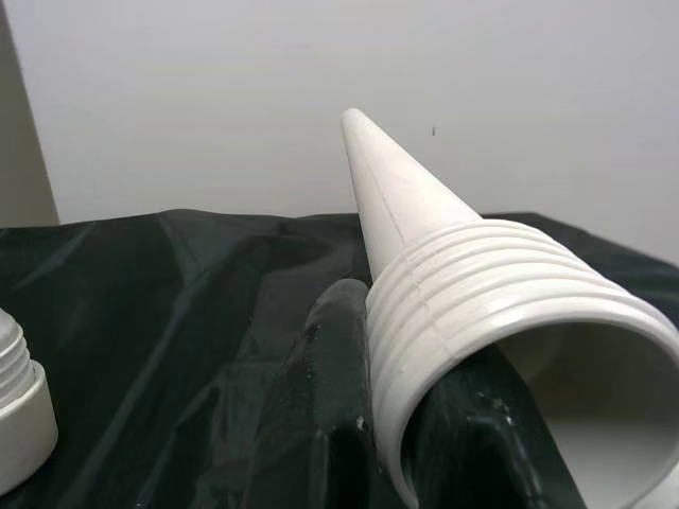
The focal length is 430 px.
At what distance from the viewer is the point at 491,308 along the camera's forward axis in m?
0.058

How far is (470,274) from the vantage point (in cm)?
6.4

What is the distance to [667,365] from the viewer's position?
0.060 m

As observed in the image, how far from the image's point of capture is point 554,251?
6.9cm

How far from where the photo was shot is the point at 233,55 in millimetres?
512

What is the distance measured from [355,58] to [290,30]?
0.084 metres

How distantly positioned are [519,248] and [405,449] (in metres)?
0.035

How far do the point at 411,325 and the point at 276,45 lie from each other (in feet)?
1.704

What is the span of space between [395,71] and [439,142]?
0.346ft

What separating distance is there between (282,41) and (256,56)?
36 millimetres

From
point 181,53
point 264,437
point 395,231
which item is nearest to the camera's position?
point 264,437

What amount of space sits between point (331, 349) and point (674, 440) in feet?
0.172

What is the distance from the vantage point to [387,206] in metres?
0.115

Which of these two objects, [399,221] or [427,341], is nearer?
[427,341]

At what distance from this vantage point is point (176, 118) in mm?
536

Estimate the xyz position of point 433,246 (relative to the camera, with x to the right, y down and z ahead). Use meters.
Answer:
(0.016, 0.000, 0.073)

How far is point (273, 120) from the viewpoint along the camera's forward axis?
0.543 meters

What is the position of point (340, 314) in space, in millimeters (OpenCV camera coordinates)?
(0, 10, 68)

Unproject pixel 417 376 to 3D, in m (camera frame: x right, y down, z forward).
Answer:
(0.011, 0.018, 0.059)

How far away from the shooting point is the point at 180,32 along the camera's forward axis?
0.494m

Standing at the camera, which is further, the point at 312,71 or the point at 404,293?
the point at 312,71

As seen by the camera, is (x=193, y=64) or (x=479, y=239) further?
(x=193, y=64)

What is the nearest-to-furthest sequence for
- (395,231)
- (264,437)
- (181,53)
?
1. (264,437)
2. (395,231)
3. (181,53)
